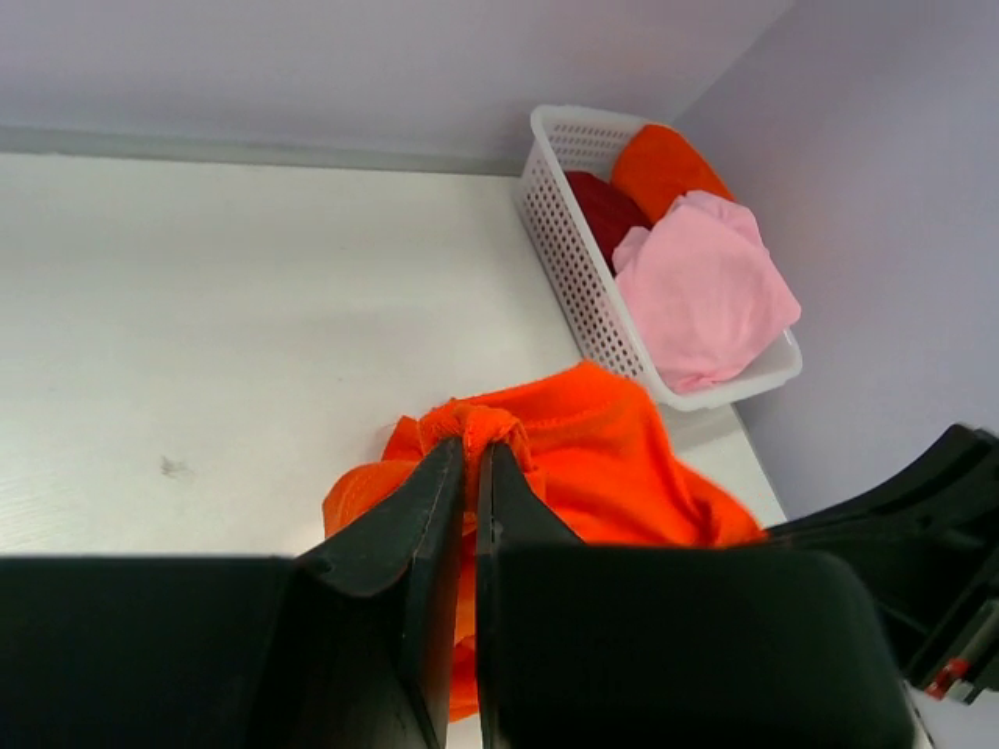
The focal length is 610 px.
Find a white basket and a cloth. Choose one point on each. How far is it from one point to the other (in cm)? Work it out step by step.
White basket: pixel (581, 139), depth ~ 68.7 cm
Cloth: pixel (706, 295), depth ~ 61.4 cm
Difference across the image ~ 22.0 cm
Depth difference = 68.7 - 61.4 = 7.3 cm
Total distance = sqrt(difference across the image**2 + depth difference**2) = sqrt(22.0**2 + 7.3**2) = 23.2 cm
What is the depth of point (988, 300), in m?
0.583
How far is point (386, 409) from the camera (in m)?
0.508
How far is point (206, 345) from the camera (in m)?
0.453
